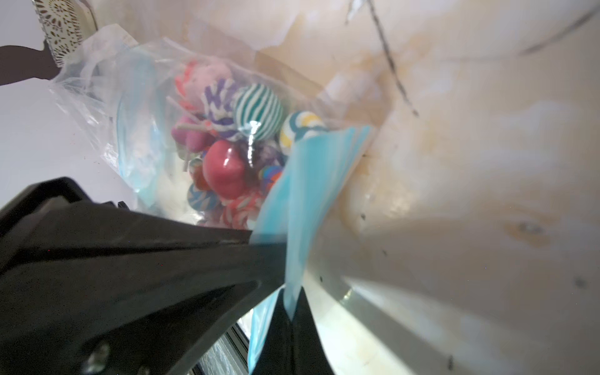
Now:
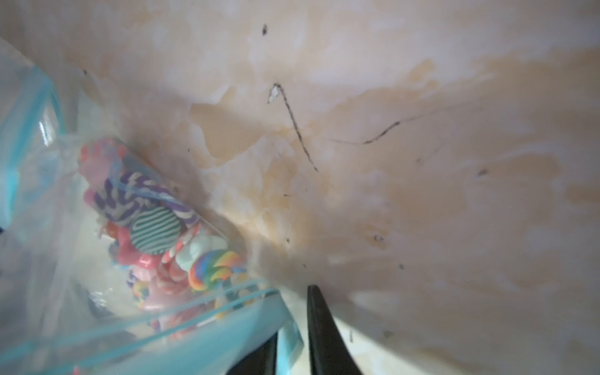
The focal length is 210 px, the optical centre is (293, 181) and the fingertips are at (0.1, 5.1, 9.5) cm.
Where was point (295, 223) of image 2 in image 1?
[375, 195]
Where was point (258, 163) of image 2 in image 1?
[328, 115]
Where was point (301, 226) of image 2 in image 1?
[384, 198]
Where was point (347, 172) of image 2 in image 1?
[475, 113]
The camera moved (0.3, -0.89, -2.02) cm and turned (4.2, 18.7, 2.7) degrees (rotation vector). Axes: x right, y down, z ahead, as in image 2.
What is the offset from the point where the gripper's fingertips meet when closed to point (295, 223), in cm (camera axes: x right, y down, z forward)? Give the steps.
Match in image 1: (375, 195)
Lens distortion: small, but non-square pixels can throw off triangulation
Estimated depth ≈ 9.6 cm
Right of the camera = (x - centre x) * depth / focal length = (295 - 293) * 9.6 / 210 = 0.1 cm
Down from the camera = (y - centre y) * depth / focal length = (223 - 181) * 9.6 / 210 = 1.9 cm
Offset = (right, down, depth) - fingertips = (0.1, 1.9, 9.6) - (0.1, 5.1, 9.5) = (0.0, -3.2, 0.1) cm
If I closed now, would that point be between the fingertips? no
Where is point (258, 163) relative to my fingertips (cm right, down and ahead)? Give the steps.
Match in image 1: (328, 115)
Lens distortion: small
Corrected for the turn = (328, 115) rotated by (-4.2, -18.7, -2.7) degrees = (256, 132)
Parallax in y = 132 - 163 = -31 px
Pixels from centre = 132 - 181 = -49 px
Depth = (focal length * move down - pixels from centre * move ahead) / parallax = (210 * (-0.89) - (-49) * (-2.02)) / (-31) = (-186.9 - 98.98) / (-31) = -285.88 / (-31) = 9.2 cm
Right of the camera = (x - centre x) * depth / focal length = (258 - 293) * 9.2 / 210 = -1.5 cm
Down from the camera = (y - centre y) * depth / focal length = (163 - 181) * 9.2 / 210 = -0.8 cm
Offset = (right, down, depth) - fingertips = (-1.5, -0.8, 9.2) - (0.1, 5.1, 9.5) = (-1.6, -5.9, -0.3) cm
If I closed now, would that point be between the fingertips? no
